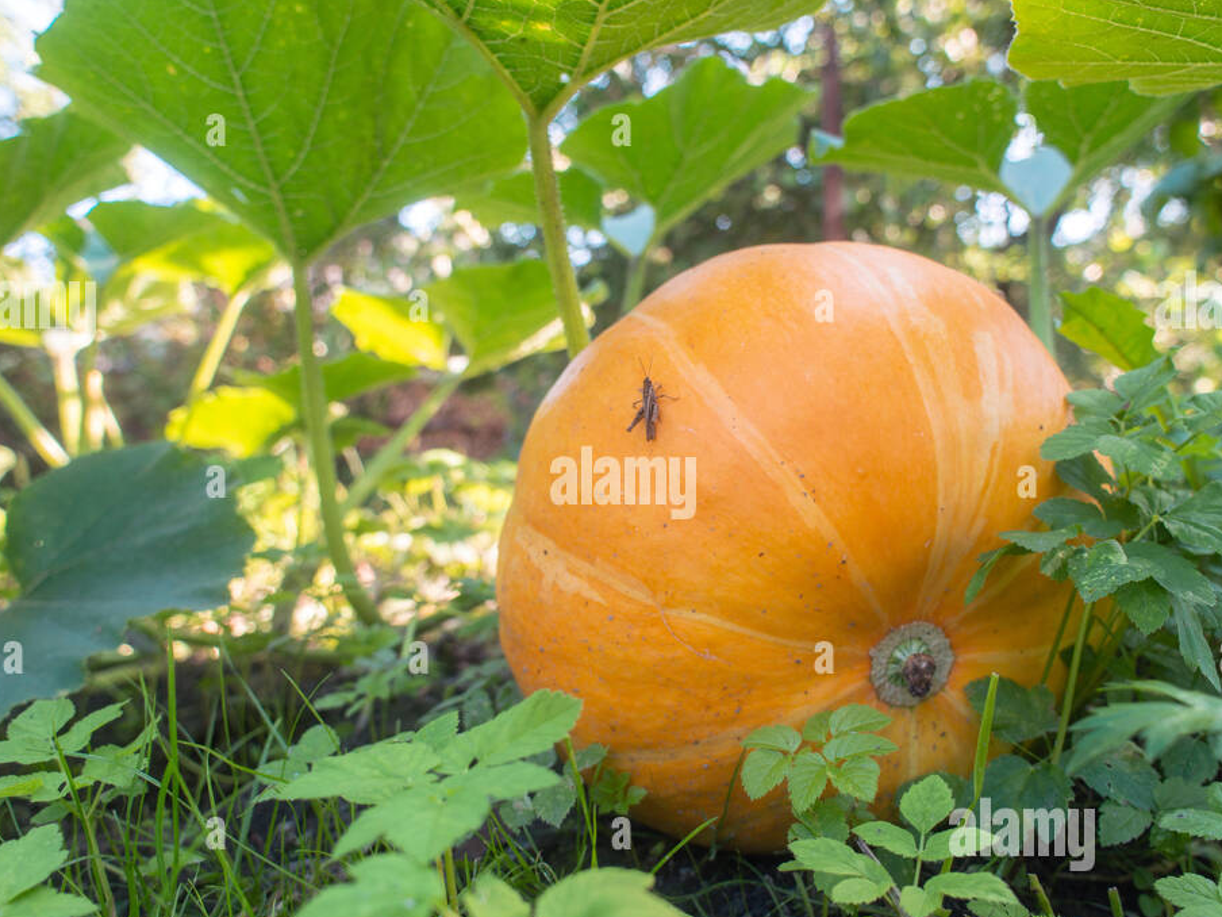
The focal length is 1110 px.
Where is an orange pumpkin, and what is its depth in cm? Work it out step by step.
Position in the image: (781, 524)
Edge pixels: (576, 740), (998, 296)
Size in the image = √((998 - 576)² + (740 - 296)²) = 613 px
True size ≈ 27.4 cm
Distance = focal length · true size / size in the image = 1110 · 27.4 / 613 = 49.6 cm
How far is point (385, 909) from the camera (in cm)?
30.8
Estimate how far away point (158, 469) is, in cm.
69.1
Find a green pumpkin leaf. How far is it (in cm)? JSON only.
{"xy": [277, 76], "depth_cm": 62.6}
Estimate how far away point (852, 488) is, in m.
0.477
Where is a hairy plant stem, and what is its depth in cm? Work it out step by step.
Position in the image: (325, 453)
Edge pixels: (294, 267), (364, 622)
Size in the image = √((364 - 294)² + (622 - 267)²) = 362 px
True size ≈ 23.7 cm
Distance = focal length · true size / size in the image = 1110 · 23.7 / 362 = 72.7 cm
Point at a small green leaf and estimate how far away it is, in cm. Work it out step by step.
Position in the image: (687, 138)
Edge pixels: (576, 164), (810, 98)
Size in the image = √((810 - 576)² + (164 - 98)²) = 243 px
True size ≈ 16.3 cm
Distance = focal length · true size / size in the image = 1110 · 16.3 / 243 = 74.5 cm
